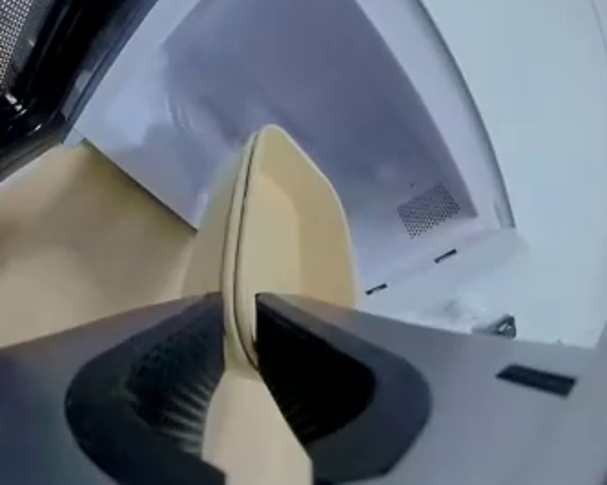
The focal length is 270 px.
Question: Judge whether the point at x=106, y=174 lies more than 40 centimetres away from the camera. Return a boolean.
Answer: False

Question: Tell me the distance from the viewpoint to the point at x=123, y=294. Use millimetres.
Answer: 179 millimetres, roughly.

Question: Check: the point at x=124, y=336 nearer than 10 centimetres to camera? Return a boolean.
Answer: True

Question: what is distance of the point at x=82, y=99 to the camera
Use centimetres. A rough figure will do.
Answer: Estimated at 12 centimetres.

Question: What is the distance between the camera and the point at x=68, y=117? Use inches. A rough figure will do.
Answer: Looks like 5 inches.

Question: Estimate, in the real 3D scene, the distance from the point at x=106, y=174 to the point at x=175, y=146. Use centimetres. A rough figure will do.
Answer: They're about 7 centimetres apart.

